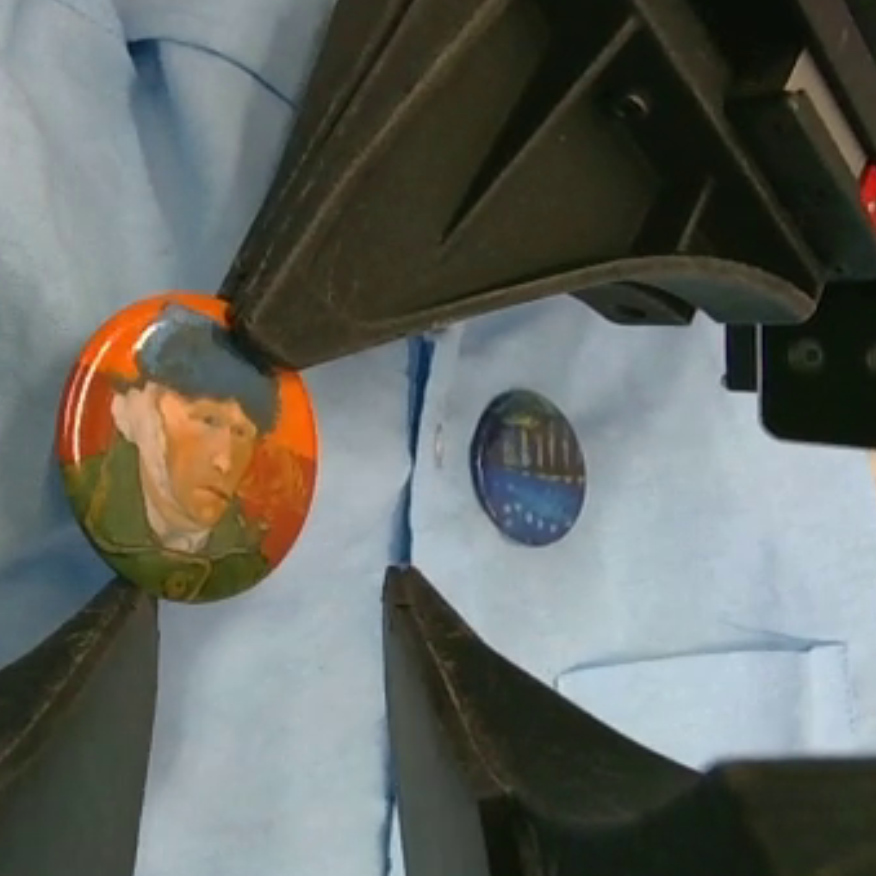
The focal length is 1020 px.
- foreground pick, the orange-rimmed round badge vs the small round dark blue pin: The orange-rimmed round badge
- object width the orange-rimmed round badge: 4 centimetres
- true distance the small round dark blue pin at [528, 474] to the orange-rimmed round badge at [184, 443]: 17 centimetres
